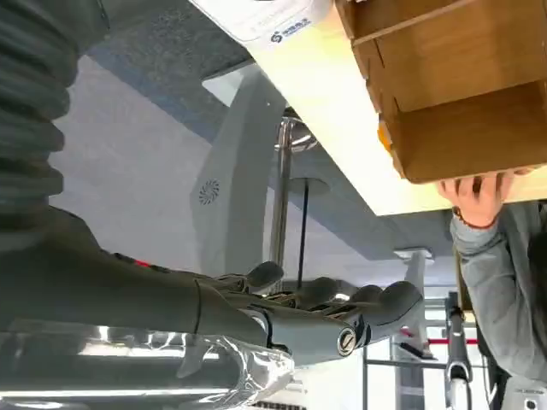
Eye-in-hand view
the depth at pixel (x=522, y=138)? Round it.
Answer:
23 centimeters
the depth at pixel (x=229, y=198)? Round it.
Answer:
123 centimeters
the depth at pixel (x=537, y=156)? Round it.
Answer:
22 centimeters
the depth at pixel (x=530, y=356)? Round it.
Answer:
63 centimeters
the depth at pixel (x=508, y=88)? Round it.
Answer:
24 centimeters
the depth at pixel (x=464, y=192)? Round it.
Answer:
49 centimeters
